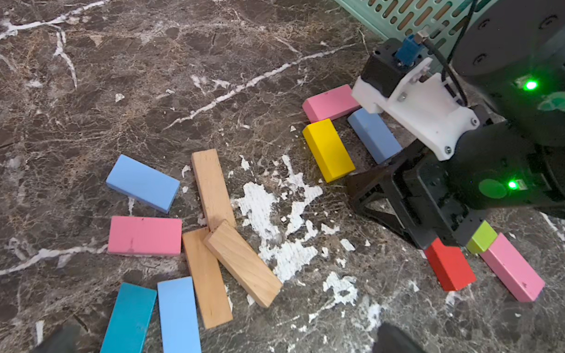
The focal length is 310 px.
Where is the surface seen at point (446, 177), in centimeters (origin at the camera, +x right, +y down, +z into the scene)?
(11.8, 0.0, 25.8)

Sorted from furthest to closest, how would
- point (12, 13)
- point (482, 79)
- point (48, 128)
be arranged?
point (12, 13), point (48, 128), point (482, 79)

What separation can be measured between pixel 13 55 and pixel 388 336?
0.39m

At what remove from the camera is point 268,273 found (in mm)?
273

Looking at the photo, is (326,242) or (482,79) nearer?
(482,79)

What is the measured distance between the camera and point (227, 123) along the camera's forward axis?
12.96 inches

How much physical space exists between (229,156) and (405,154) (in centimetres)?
15.9

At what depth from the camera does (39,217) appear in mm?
238

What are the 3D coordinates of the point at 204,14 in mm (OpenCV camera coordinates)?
(-98, -188, 369)

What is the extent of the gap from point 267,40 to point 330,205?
0.671 ft

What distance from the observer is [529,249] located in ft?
1.34

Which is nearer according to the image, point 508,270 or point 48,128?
point 48,128

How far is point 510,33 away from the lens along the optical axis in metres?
0.18

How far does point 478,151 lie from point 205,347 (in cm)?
24.5

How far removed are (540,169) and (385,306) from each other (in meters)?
0.17

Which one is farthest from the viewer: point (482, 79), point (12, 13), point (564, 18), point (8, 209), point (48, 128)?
point (12, 13)

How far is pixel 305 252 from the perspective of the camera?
0.31 m

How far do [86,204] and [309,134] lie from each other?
0.759 ft

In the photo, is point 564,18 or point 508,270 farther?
point 508,270

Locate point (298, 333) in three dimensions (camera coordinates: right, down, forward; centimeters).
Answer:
(1.1, 12.8, 28.5)

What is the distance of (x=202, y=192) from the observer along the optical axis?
282 millimetres

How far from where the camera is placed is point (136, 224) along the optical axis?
252mm

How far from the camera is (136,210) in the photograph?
269 millimetres
